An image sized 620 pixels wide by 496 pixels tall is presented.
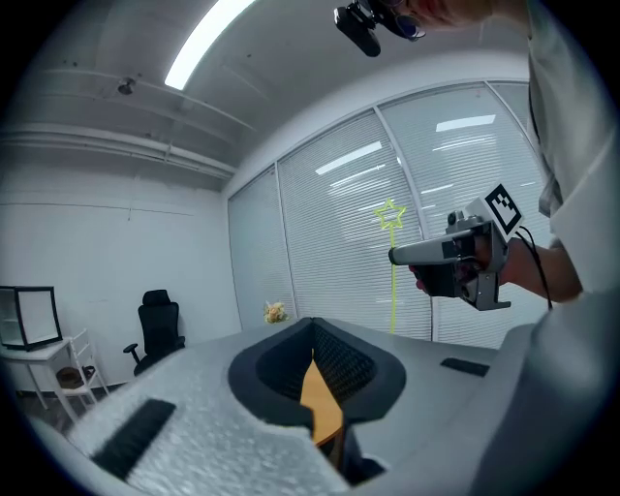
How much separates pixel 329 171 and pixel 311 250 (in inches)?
27.13

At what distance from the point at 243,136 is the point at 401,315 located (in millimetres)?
3121

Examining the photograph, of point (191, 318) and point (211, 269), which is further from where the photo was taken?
point (211, 269)

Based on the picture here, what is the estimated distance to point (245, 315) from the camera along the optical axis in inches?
70.85

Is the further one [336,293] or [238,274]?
[238,274]

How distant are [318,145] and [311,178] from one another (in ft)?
1.136

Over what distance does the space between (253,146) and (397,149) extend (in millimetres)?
1884

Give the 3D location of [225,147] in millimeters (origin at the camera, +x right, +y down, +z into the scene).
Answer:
(-1588, -1847, 2201)

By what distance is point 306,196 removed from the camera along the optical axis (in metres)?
1.274

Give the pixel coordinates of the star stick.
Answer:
(391, 282)

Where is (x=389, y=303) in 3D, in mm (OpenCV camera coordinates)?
(542, 392, 884)

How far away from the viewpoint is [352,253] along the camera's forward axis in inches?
41.03

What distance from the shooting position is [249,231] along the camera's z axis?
5.711ft

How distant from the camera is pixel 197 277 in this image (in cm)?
170.9

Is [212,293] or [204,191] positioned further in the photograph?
[204,191]

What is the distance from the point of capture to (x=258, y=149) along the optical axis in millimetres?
1713

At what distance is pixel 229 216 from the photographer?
6.798 ft

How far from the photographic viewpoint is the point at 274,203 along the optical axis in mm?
1497
